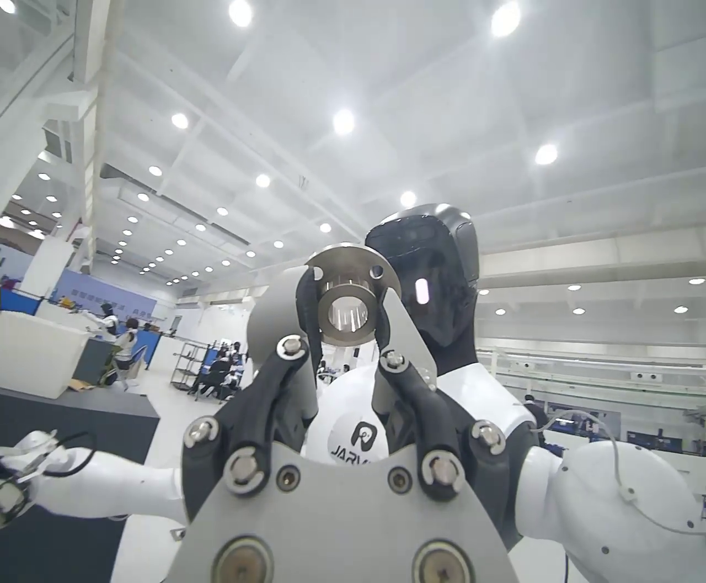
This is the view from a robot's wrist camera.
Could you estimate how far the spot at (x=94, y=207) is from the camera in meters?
Approx. 6.20 m.

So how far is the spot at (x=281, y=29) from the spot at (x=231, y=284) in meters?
Approx. 6.10 m.

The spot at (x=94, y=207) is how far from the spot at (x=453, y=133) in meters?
Approx. 8.18 m.

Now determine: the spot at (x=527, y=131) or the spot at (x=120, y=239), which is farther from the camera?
The spot at (x=120, y=239).

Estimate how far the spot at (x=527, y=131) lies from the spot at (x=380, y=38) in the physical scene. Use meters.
Approx. 2.11 m.

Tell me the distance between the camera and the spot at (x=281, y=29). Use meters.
Approx. 2.79 m.

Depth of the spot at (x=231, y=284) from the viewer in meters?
Approx. 7.62 m.

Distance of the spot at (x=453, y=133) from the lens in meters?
Approx. 3.42 m.

